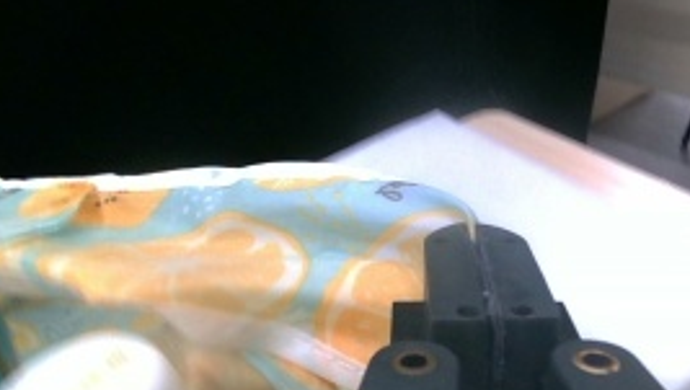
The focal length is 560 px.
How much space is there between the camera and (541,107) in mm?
1323

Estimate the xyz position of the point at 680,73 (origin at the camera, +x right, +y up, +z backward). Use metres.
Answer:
(0.886, 0.324, -1.402)

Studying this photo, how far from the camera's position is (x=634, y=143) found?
1.720m

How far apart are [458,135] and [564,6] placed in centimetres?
84.7

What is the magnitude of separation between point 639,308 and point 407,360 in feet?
0.893

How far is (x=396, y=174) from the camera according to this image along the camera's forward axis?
1.535 feet

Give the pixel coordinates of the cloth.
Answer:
[262,249]

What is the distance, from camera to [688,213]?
0.379m

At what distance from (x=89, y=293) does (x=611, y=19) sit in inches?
66.33

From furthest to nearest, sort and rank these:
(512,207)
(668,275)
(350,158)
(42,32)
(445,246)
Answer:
(42,32) > (350,158) > (512,207) > (668,275) > (445,246)

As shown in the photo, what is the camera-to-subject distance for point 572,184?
1.339 feet

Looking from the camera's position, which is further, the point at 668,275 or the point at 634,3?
the point at 634,3

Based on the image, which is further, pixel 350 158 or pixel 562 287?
pixel 350 158

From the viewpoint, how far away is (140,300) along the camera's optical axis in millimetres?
134

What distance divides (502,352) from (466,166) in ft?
1.277

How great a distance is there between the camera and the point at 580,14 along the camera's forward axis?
1172 mm

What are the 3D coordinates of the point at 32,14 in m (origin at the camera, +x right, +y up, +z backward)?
(-0.427, 0.248, -0.859)

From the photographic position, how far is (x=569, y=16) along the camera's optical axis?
118.5 centimetres
